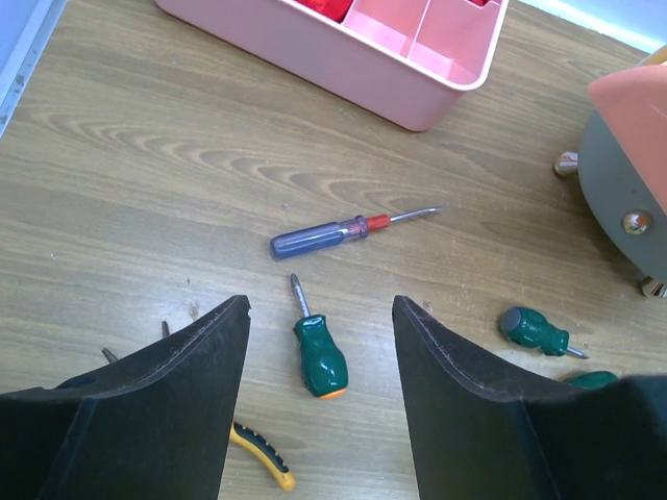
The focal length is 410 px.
the point at column 357, row 441 depth value (centimeters) ... 31.4
the point at column 213, row 347 ↔ the green stubby screwdriver at column 318, row 355 distance (centimeters) ... 19.3
sensor-to-blue-handled screwdriver at column 323, row 234 distance (centimeters) ... 33.3
point-to-point distance the point at column 201, row 46–the blue-handled screwdriver at column 323, row 234 (centimeters) ... 21.1
